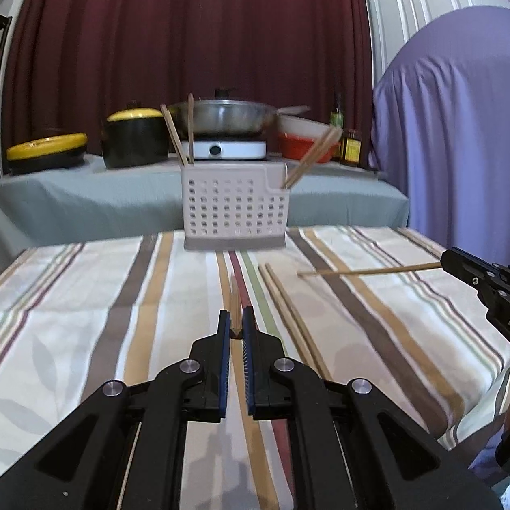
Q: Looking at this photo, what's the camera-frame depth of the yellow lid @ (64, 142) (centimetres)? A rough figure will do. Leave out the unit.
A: 55
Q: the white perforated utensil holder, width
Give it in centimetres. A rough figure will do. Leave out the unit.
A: 18
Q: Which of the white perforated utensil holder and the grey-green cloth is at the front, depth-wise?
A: white perforated utensil holder
